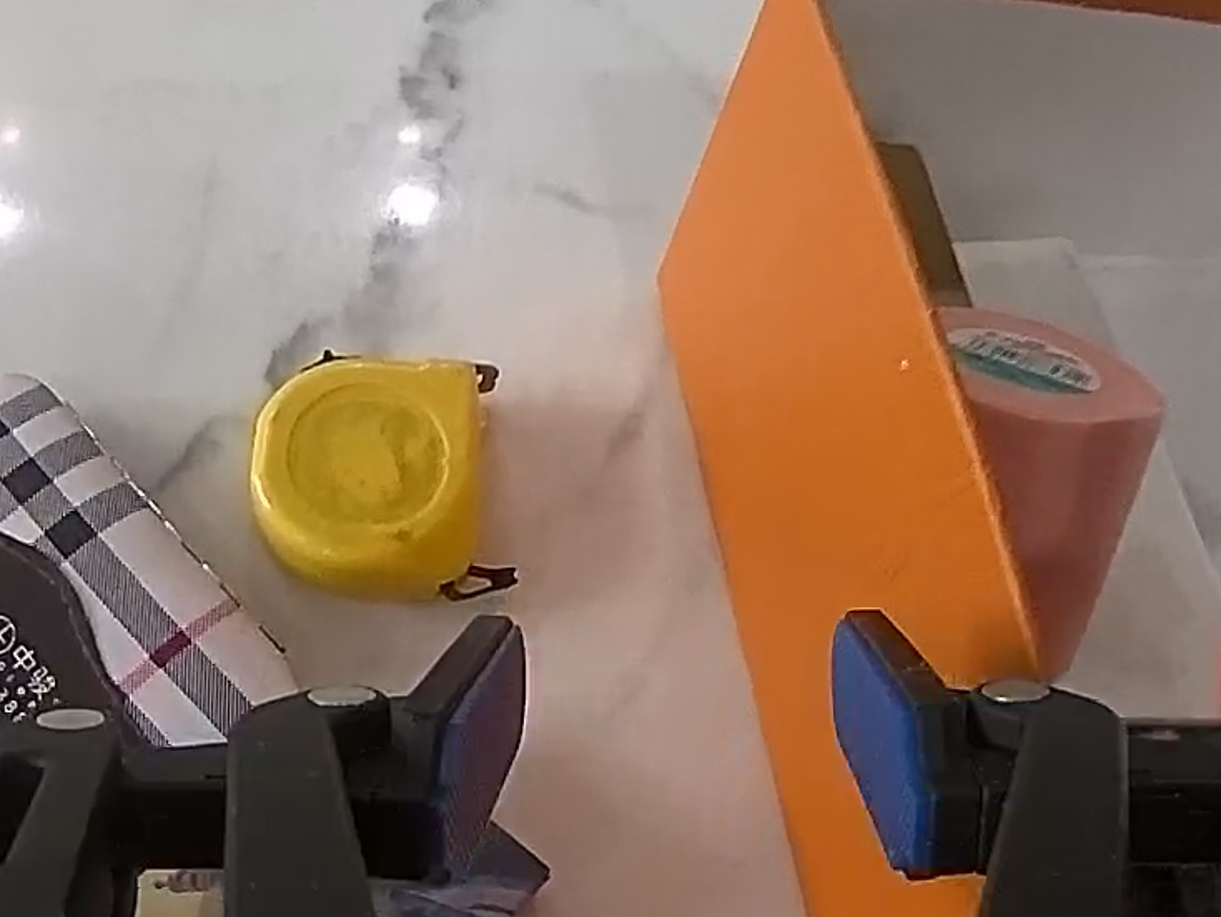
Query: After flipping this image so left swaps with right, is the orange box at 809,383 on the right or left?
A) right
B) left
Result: B) left
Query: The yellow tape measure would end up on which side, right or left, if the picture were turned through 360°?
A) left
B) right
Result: A) left
